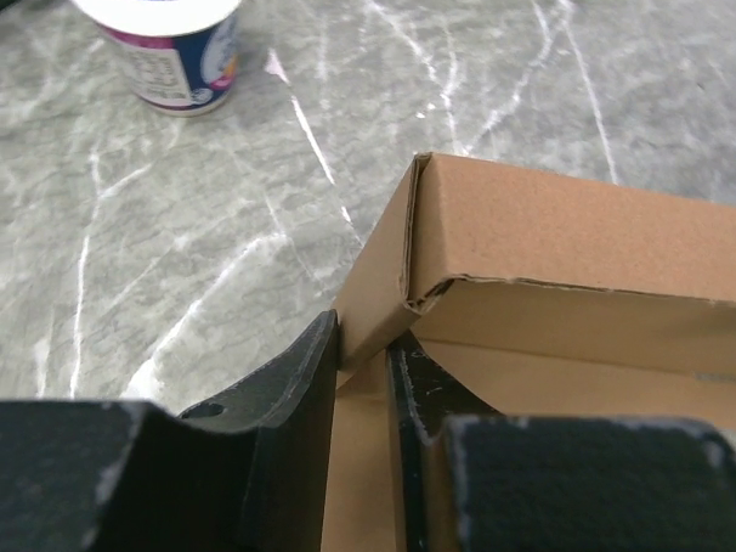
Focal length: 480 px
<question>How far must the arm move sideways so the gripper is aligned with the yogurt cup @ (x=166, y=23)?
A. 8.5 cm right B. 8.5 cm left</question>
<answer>B. 8.5 cm left</answer>
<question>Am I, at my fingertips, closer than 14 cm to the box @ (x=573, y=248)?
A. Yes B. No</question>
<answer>A. Yes</answer>
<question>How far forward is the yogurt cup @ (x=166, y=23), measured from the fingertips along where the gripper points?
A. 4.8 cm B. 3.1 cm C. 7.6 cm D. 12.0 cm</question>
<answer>D. 12.0 cm</answer>
